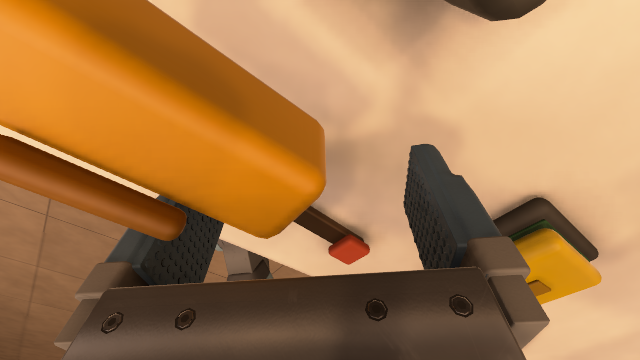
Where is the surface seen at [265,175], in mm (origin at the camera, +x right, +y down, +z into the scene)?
(-12, -1, 62)

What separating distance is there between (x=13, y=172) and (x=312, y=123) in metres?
0.07

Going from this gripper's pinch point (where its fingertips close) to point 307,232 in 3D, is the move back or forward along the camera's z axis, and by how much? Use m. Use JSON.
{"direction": "forward", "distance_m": 0.105}

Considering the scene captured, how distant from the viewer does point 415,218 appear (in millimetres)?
115

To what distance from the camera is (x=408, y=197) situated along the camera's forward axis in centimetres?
12.7

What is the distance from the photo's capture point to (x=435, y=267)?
0.317 ft

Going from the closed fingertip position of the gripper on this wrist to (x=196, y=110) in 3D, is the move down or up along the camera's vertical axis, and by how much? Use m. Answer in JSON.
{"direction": "up", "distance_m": 0.017}

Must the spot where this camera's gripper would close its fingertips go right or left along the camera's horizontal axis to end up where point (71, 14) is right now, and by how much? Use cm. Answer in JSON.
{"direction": "left", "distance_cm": 3.6}

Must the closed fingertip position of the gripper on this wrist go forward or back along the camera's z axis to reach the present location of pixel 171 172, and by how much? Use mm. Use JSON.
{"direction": "back", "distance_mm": 70}

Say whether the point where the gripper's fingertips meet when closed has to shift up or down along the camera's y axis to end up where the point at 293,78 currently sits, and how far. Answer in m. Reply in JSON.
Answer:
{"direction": "up", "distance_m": 0.059}

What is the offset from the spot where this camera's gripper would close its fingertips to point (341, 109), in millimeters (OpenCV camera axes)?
(19, -45, 30)

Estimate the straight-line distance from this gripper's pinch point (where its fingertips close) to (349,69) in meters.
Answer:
0.07

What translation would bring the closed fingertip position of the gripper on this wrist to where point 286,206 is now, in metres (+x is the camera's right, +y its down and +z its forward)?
(-0.002, 0.004, -0.063)

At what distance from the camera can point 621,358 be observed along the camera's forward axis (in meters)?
0.46

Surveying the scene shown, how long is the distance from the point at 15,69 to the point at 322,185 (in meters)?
0.06

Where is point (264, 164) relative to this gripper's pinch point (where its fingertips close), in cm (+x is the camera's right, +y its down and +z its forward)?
(-0.6, -0.7, -7.1)

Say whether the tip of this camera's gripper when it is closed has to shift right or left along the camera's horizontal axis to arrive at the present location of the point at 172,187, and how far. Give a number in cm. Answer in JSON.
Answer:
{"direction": "left", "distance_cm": 2.9}

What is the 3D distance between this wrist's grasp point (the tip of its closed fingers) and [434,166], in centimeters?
5.8

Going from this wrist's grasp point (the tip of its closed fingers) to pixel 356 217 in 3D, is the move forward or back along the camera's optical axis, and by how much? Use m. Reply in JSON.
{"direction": "forward", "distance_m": 0.093}

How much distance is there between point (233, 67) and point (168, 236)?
0.149ft
